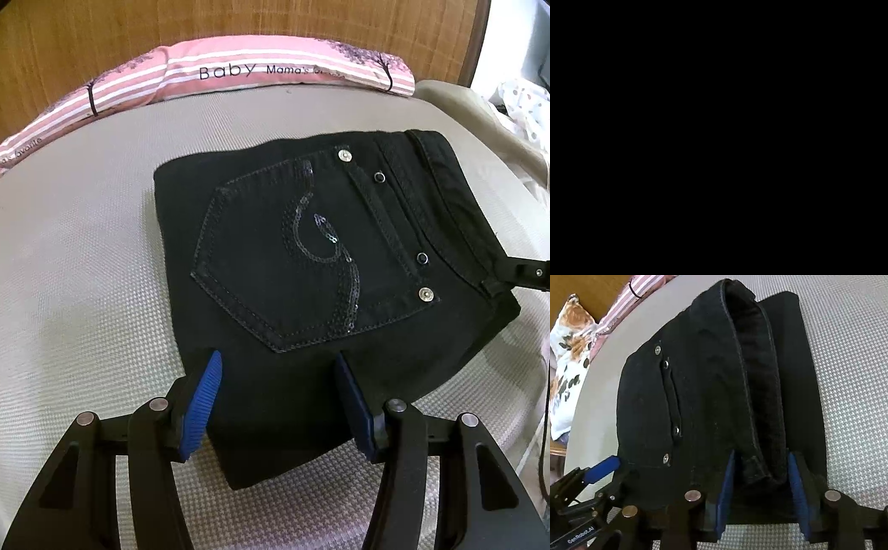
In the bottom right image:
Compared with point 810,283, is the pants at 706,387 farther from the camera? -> No.
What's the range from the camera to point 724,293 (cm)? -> Approx. 14.2cm.
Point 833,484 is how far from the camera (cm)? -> Approx. 11.3cm.
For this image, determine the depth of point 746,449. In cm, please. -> Approx. 12.3cm.
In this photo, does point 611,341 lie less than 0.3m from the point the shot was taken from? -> No.
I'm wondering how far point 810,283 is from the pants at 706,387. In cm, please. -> Approx. 15.9cm.
